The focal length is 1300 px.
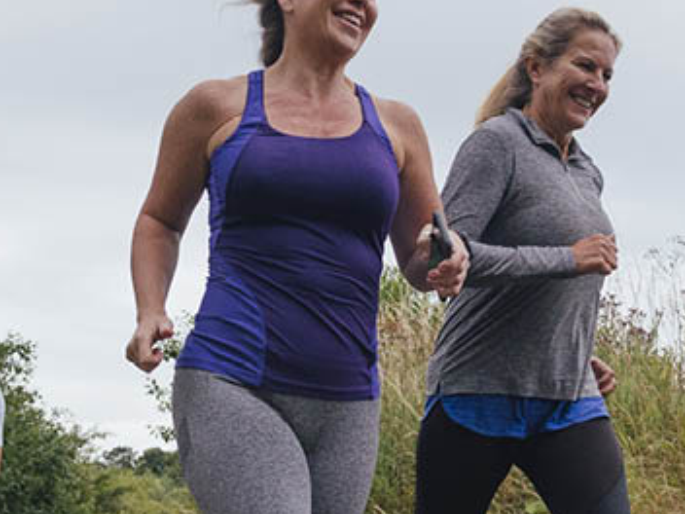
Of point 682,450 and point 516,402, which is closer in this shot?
point 516,402

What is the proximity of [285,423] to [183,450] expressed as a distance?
228 millimetres

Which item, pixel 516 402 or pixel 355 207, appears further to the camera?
pixel 516 402

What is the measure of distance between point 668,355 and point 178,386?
17.6ft

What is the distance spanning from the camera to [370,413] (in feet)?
9.46

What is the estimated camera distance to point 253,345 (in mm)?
2685

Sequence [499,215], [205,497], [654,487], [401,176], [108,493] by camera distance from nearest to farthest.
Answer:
[205,497]
[401,176]
[499,215]
[654,487]
[108,493]

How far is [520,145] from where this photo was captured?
3783 mm

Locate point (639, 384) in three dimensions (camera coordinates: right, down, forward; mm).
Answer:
(1685, 723, 7290)

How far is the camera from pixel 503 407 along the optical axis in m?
3.60

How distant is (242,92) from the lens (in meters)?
2.94

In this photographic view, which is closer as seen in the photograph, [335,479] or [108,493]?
[335,479]

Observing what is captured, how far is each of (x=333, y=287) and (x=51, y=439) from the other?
38.5ft

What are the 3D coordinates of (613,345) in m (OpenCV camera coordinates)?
(1.77, 0.58, 8.36)

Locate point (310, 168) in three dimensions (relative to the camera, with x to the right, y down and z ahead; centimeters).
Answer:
(-7, -19, 277)

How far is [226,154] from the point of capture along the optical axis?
281 centimetres

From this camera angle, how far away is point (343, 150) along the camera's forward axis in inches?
111

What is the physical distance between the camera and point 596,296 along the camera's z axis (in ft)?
12.4

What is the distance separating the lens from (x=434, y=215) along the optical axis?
2956 mm

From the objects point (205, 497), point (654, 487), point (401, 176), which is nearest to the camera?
point (205, 497)

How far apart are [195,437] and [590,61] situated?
1847 mm

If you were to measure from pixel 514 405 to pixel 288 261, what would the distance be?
1116 millimetres

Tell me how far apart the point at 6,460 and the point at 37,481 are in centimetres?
47
